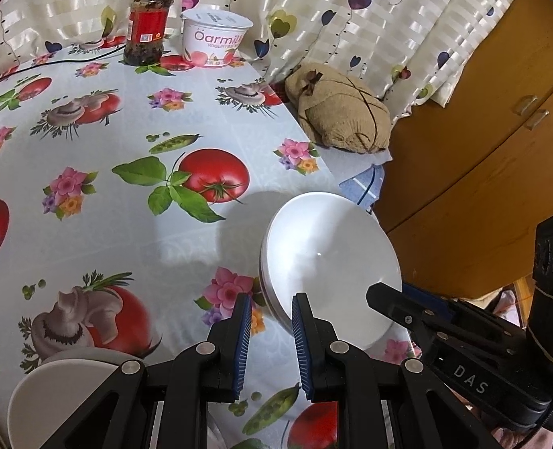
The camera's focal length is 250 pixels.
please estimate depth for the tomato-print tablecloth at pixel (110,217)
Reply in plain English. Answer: Seen from the camera, the tomato-print tablecloth at pixel (110,217) lies at a depth of 16.6 cm.
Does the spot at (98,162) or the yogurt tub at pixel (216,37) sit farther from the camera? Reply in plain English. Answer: Of the spot at (98,162) and the yogurt tub at pixel (216,37), the one sitting further away is the yogurt tub at pixel (216,37).
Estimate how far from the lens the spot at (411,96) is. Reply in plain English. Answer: Along the camera's viewing axis, the spot at (411,96) is 61.2 cm out.
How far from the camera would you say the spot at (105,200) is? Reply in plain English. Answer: Looking through the camera, the spot at (105,200) is about 17.1 cm away.
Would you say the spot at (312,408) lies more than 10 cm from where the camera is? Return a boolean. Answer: True
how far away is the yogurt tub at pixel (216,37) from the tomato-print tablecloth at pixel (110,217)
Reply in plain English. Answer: Taking depth into account, the tomato-print tablecloth at pixel (110,217) and the yogurt tub at pixel (216,37) are 29.6 cm apart.
